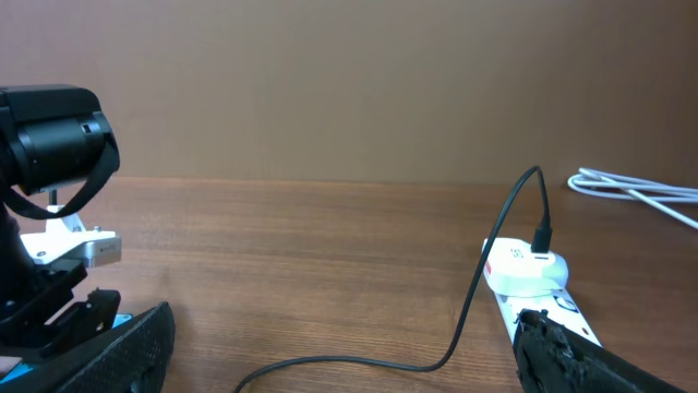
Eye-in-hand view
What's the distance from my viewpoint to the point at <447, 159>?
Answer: Depth: 613 mm.
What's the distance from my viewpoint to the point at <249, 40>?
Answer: Depth: 558 mm.
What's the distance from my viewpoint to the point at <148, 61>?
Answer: Depth: 587 mm.
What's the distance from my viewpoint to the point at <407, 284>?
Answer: Depth: 388 mm.
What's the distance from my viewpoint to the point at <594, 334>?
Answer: Depth: 321 mm.
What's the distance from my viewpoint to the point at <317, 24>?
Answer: Depth: 539 mm.
